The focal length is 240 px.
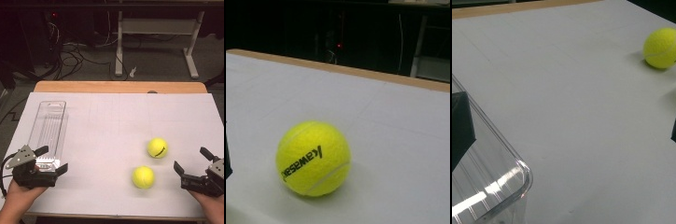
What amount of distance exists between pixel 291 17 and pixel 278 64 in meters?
1.071

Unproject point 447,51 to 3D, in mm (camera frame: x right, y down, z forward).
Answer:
(658, -367, 1492)

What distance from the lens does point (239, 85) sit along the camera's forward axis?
0.430 meters

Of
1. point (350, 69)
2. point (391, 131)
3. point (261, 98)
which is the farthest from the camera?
point (350, 69)

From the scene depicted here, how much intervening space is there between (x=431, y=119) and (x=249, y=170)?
25.0 cm

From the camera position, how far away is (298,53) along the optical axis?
62.58 inches

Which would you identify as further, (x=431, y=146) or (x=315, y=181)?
(x=431, y=146)

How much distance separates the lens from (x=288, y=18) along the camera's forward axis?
148.8cm

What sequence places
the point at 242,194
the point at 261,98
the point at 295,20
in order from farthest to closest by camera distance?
1. the point at 295,20
2. the point at 261,98
3. the point at 242,194

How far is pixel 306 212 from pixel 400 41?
1.538 metres

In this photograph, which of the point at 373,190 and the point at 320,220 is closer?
the point at 320,220

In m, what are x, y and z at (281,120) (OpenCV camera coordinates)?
(-0.078, 0.012, 0.328)

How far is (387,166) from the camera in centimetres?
25.6

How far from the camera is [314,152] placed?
0.182 metres

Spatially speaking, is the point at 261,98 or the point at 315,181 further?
the point at 261,98

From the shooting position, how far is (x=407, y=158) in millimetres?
269

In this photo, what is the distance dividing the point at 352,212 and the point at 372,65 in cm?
161.7

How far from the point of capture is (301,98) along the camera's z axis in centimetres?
39.1

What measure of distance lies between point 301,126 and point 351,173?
80 millimetres

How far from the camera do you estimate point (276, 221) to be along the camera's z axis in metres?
0.192

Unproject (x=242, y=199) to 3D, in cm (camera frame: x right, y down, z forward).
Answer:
(-8.7, 7.9, 21.0)

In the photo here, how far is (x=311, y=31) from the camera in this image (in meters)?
1.514

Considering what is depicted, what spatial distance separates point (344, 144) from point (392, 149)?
10.0 centimetres
